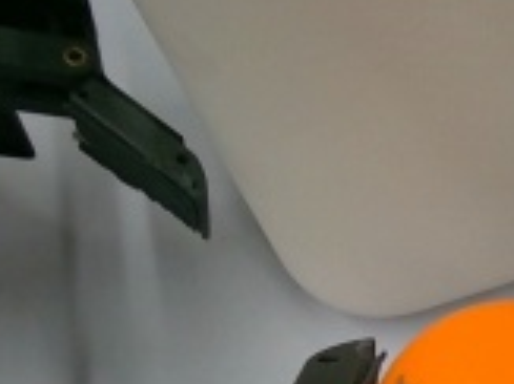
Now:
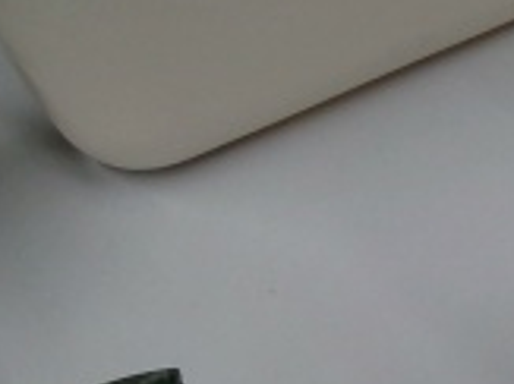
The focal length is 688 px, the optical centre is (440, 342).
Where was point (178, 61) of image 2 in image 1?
[433, 233]
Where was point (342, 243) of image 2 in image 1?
out of view
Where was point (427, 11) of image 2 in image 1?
out of view
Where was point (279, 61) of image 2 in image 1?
out of view
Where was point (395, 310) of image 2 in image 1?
out of view
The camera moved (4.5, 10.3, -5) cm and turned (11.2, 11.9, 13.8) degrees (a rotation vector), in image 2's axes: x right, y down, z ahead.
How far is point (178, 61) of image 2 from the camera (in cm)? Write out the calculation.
Match in image 1: (433, 233)
Lens distortion: small
With the camera's turn undone = (433, 233) rotated by (-11.2, -11.9, -13.8) degrees = (279, 389)
Disparity in y = 389 - 61 = 328 px
Pixels from centre = 389 - 342 = 47 px
Depth = (focal length × move down - pixels from centre × move ahead) / disparity = (688 × 10.3 - 47 × (-5)) / 328 = (7086.4 - (-235)) / 328 = 7321.4 / 328 = 22.3 cm
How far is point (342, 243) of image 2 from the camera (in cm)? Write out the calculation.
Match in image 1: out of view, so can't triangulate
Estimated depth ≈ 22.6 cm
